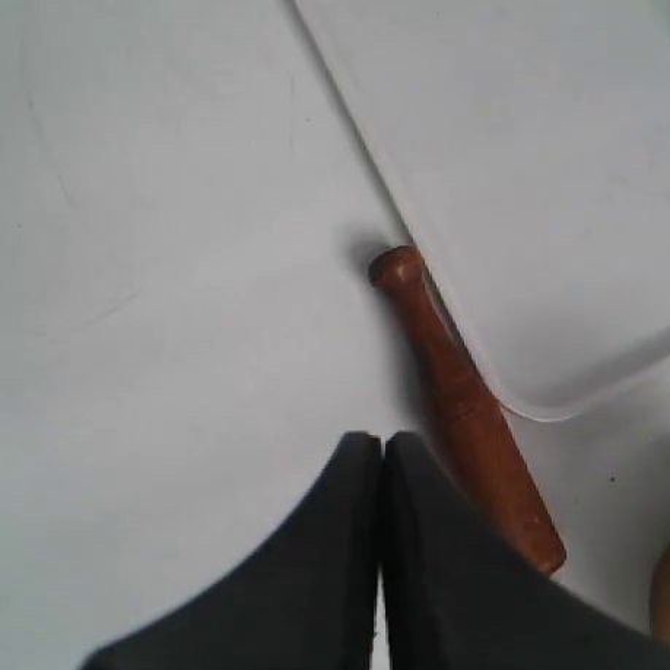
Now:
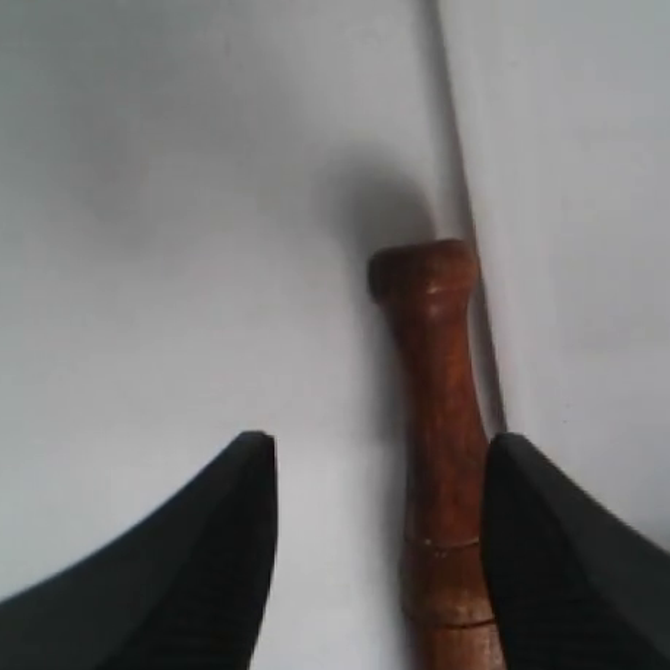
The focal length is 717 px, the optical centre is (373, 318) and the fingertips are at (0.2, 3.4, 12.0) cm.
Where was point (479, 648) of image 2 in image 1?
[474, 428]
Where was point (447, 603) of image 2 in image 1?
[453, 413]
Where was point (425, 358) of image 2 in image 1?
[406, 301]
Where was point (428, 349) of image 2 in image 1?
[406, 297]
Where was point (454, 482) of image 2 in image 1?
[439, 354]
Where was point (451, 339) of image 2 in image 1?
[416, 289]
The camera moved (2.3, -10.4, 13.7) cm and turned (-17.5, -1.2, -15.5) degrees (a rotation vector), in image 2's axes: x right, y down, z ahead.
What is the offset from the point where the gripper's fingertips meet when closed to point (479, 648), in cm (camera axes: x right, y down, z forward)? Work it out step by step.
Same point in image 1: (474, 428)
Lens distortion: small
Corrected for the turn = (474, 428) rotated by (17.5, 1.2, 15.5) degrees = (485, 235)
Disparity in y = 235 - 648 = -413 px
Pixels from centre = 235 - 318 = -83 px
Depth = (focal length * move down - pixels from centre * move ahead) / disparity = (717 * (-10.4) - (-83) * 13.7) / (-413) = (-7456.8 - (-1137.1)) / (-413) = -6319.7 / (-413) = 15.3 cm
Right of the camera = (x - centre x) * depth / focal length = (479 - 373) * 15.3 / 717 = 2.3 cm
Down from the camera = (y - centre y) * depth / focal length = (648 - 318) * 15.3 / 717 = 7.0 cm
Offset = (right, down, depth) - fingertips = (2.3, 7.0, 15.3) - (0.2, 3.4, 12.0) = (2.1, 3.6, 3.3) cm
Would closing now pinch that exact spot? no
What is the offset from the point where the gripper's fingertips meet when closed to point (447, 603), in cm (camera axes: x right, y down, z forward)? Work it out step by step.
Same point in image 1: (453, 413)
Lens distortion: small
Corrected for the turn = (453, 413) rotated by (17.5, 1.2, 15.5) degrees = (470, 215)
Disparity in y = 215 - 603 = -388 px
Pixels from centre = 215 - 318 = -103 px
Depth = (focal length * move down - pixels from centre * move ahead) / disparity = (717 * (-10.4) - (-103) * 13.7) / (-388) = (-7456.8 - (-1411.1)) / (-388) = -6045.7 / (-388) = 15.6 cm
Right of the camera = (x - centre x) * depth / focal length = (447 - 373) * 15.6 / 717 = 1.6 cm
Down from the camera = (y - centre y) * depth / focal length = (603 - 318) * 15.6 / 717 = 6.2 cm
Offset = (right, down, depth) - fingertips = (1.6, 6.2, 15.6) - (0.2, 3.4, 12.0) = (1.4, 2.8, 3.6) cm
Would closing now pinch that exact spot? no
